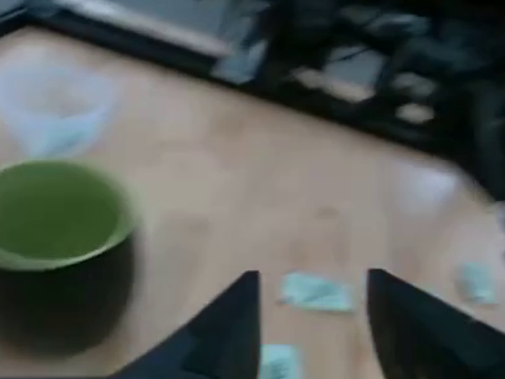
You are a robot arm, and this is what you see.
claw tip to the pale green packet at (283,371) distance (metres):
0.218
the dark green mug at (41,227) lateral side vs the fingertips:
left
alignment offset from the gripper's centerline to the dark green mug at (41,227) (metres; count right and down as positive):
[-0.157, 0.043]
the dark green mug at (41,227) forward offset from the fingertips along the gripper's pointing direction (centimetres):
14.4
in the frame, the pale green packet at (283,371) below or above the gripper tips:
below
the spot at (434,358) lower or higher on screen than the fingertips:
lower
